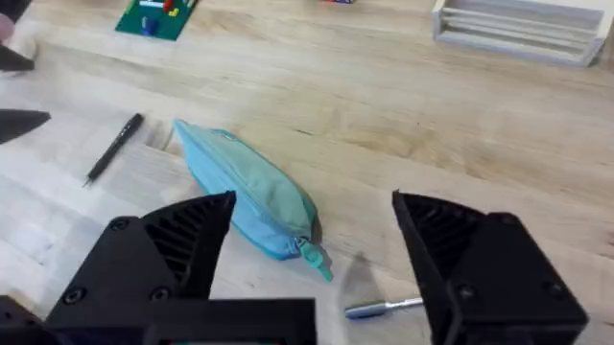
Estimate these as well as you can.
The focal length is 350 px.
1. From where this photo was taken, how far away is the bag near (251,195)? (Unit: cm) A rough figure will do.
It's about 37 centimeters away.
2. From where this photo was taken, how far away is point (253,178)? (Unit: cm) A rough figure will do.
It's about 39 centimeters away.
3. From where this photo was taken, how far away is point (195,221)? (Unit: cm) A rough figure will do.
It's about 15 centimeters away.
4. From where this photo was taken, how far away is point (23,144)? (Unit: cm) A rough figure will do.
It's about 65 centimeters away.
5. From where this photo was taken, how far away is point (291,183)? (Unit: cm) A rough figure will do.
It's about 42 centimeters away.
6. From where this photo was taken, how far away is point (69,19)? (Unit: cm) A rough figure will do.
It's about 76 centimeters away.
